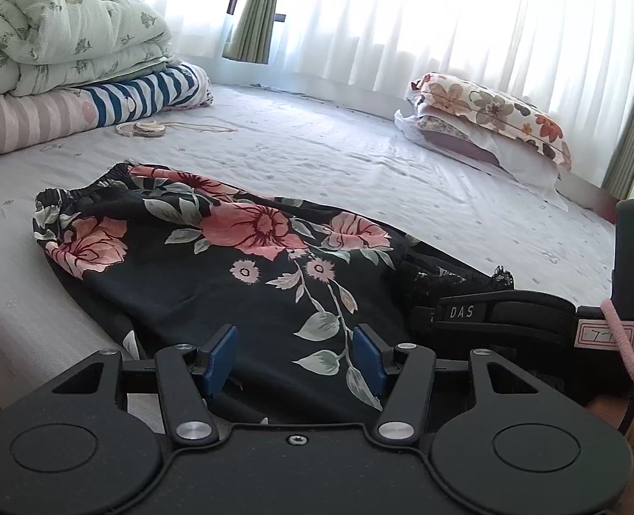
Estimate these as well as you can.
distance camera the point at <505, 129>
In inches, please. 45.6 in.
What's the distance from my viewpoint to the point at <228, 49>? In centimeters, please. 149.5 cm.
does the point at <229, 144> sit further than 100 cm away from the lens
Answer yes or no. No.
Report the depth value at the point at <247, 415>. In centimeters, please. 16.7 cm.
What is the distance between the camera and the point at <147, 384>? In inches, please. 3.4 in.
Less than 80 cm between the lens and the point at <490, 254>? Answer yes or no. Yes.
